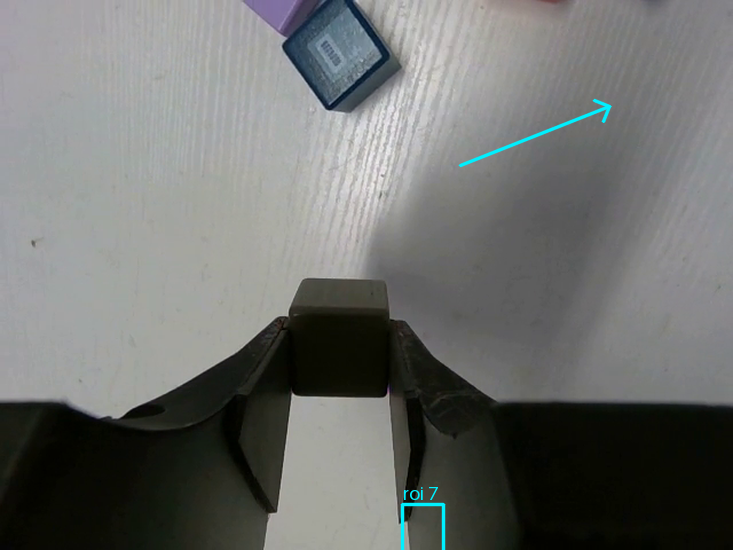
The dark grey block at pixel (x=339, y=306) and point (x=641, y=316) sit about 6 inches from each other.
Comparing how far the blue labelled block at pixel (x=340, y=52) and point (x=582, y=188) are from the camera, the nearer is the blue labelled block at pixel (x=340, y=52).
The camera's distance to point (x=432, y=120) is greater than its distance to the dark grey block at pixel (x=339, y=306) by 2 inches.
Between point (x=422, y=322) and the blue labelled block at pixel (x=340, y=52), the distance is 5 inches.
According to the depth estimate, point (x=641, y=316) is 8 inches from the camera.
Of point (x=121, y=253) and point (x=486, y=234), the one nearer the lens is point (x=486, y=234).
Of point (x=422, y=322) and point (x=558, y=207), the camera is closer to point (x=558, y=207).
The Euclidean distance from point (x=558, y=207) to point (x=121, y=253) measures 9 inches.
